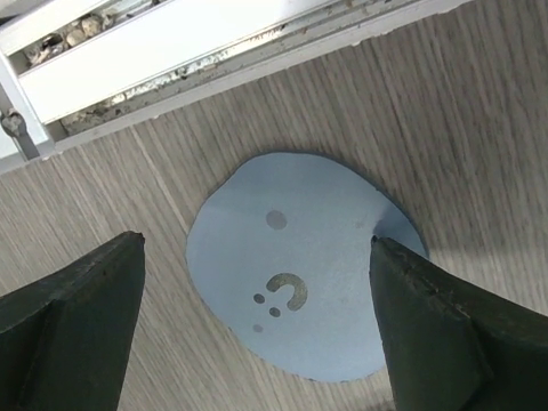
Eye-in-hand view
1. How far away from the viewer does point (196,360) sit? Use cm.
20.6
2. Give me the depth of point (49,212). Use cm.
19.4
3. Estimate how far from the lens point (313,200) is. Use cm.
15.4
4. From the camera, how far is point (273,321)? Use cm.
18.0
5. Camera-wise, point (59,322) or point (397,277), which is closer?
point (59,322)
